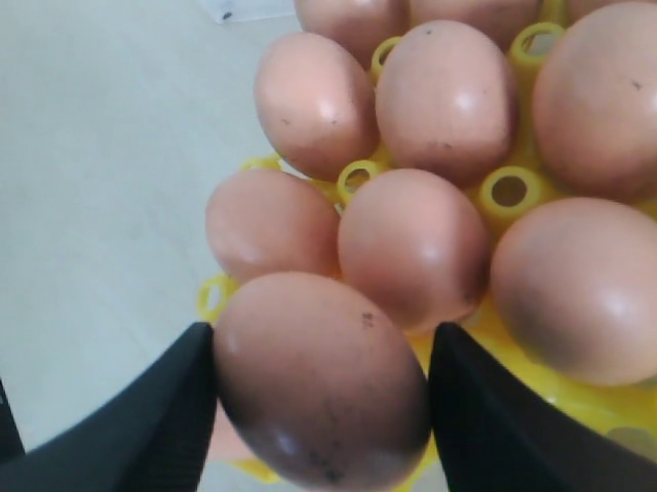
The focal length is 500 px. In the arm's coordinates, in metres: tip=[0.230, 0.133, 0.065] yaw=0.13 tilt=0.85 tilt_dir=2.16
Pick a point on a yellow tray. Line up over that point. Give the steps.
Yellow tray: at (585, 410)
Where the gripper would land: (326, 373)
Gap right in the image ~ 0.055 m
Gap up in the image ~ -0.006 m
Image right, in the arm's axes = (cos(yaw), sin(yaw)) = (cos(0.13), sin(0.13)) = (0.992, 0.130)
Image up, in the arm's axes = (-sin(yaw), cos(yaw)) = (-0.130, 0.992)
Move = gap right * image right + gap up * image up = 0.055 * (0.992, 0.130) + (-0.006) * (-0.130, 0.992) = (0.055, 0.001) m
New position = tip + move = (0.230, 0.133) + (0.055, 0.001) = (0.285, 0.134) m
Distance to move = sqrt(0.055**2 + 0.001**2) = 0.055 m
Lined up before the move (within 0.02 m)? 0.055 >= 0.02, so no
